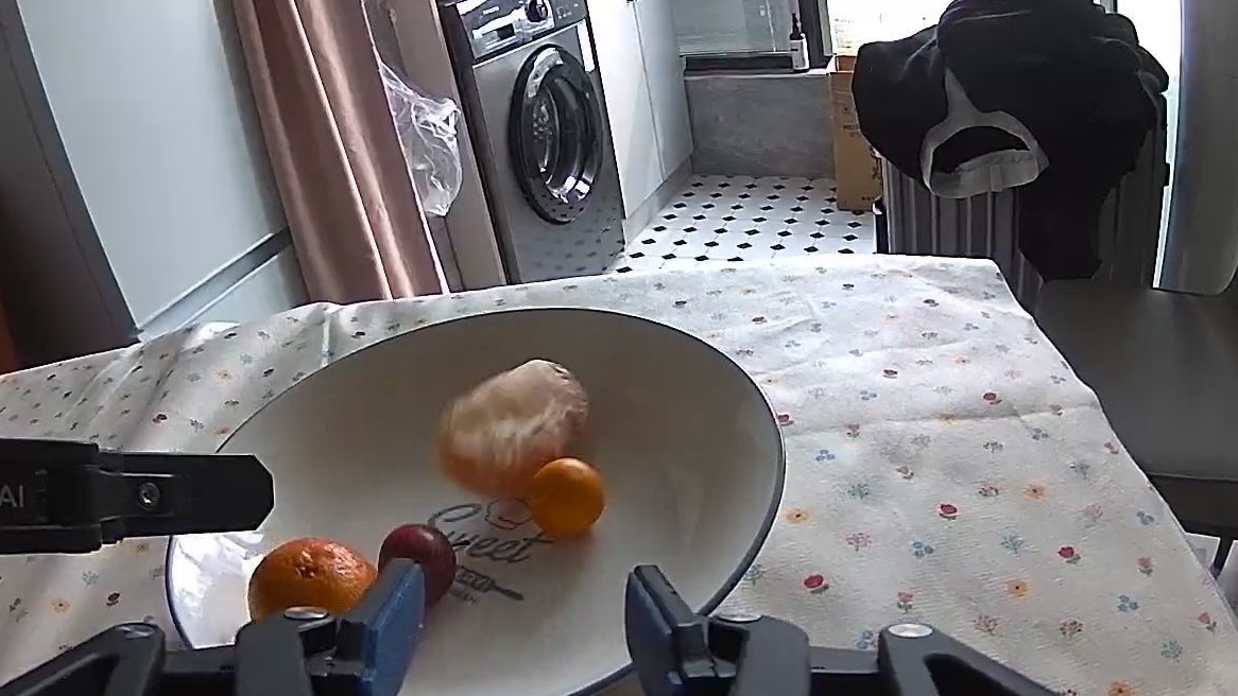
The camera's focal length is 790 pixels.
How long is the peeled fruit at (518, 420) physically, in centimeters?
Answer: 5.8
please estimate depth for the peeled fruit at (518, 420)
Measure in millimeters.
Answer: 273
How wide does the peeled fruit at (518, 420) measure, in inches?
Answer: 1.5
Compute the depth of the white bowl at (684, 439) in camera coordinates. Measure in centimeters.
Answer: 27.1
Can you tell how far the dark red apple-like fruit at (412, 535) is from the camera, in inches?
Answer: 9.7
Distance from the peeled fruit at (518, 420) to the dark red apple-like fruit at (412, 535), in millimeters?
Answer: 55
